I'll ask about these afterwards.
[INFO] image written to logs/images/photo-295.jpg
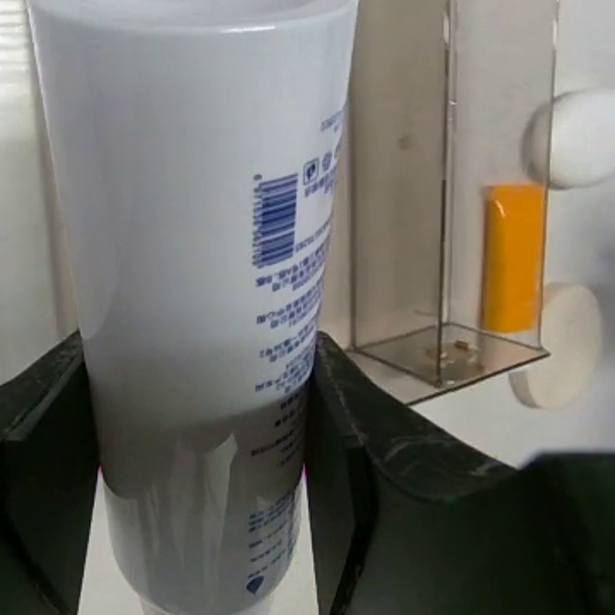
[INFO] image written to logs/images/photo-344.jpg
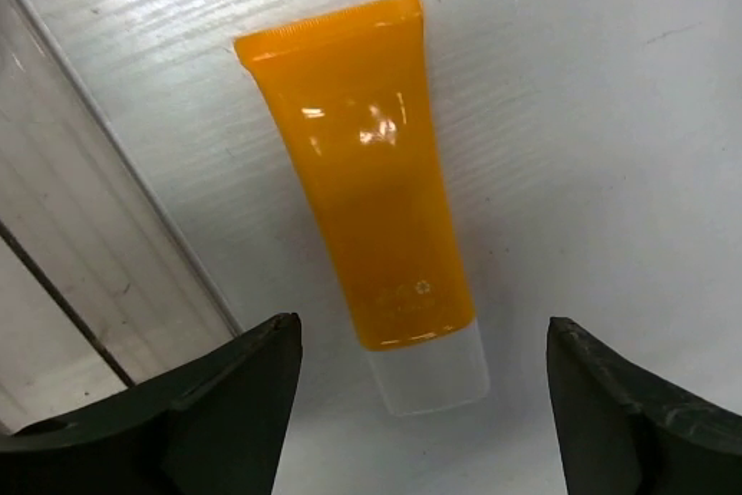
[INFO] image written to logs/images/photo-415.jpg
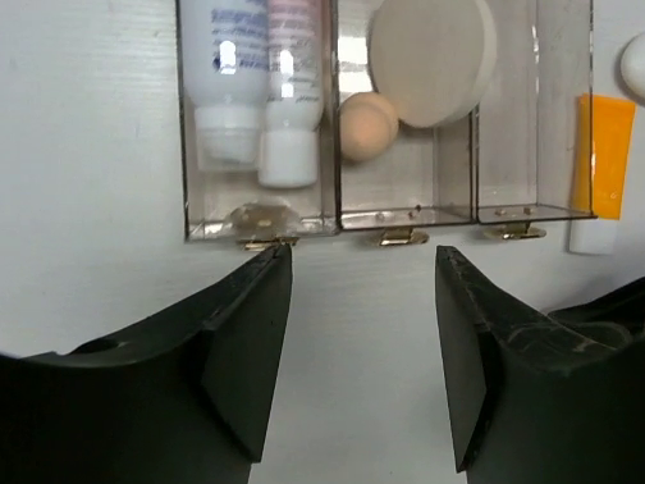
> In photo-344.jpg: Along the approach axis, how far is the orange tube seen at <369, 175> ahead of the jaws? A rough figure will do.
I'd say 3 cm.
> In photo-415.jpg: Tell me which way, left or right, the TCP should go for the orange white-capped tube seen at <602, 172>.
From what I can see, right.
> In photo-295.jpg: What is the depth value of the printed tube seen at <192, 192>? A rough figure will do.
About 8 cm from the camera.
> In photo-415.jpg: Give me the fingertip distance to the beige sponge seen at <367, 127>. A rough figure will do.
My estimate: 15 cm.
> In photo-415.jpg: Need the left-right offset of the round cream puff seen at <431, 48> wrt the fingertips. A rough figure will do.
3 cm to the right to line up with the round cream puff seen at <431, 48>.
